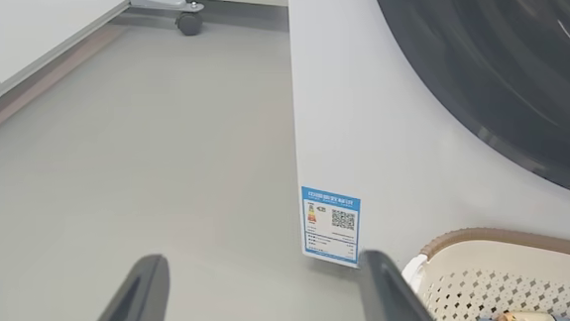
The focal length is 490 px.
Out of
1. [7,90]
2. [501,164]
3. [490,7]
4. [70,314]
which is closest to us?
[490,7]

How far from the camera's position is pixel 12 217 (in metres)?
0.709

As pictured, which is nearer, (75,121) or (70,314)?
(70,314)

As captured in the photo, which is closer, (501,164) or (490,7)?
(490,7)

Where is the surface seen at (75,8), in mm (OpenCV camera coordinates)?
(-421, -309, 985)

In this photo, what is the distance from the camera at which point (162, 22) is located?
1210 millimetres

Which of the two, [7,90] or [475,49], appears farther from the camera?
[7,90]

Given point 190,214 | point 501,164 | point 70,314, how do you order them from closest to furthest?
point 501,164, point 70,314, point 190,214

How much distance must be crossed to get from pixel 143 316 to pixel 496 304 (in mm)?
488

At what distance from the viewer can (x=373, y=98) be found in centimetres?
43.1

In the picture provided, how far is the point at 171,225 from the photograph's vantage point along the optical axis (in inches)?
26.93

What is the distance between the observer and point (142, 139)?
0.845m

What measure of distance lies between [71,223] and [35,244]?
2.21 inches

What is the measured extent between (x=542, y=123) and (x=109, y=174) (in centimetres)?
62.1

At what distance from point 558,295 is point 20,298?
599 millimetres

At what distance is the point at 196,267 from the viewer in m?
0.625

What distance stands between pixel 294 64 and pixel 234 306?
29.7 cm

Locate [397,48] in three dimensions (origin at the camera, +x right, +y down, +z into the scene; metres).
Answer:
(0.087, -0.088, 0.395)

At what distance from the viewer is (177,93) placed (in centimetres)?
95.0

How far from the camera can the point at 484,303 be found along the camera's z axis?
0.505 meters

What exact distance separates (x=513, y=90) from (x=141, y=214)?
51.9 cm

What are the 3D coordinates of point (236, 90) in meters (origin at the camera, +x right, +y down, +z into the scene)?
(-0.091, -0.133, 0.941)

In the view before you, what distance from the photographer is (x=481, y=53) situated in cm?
35.1
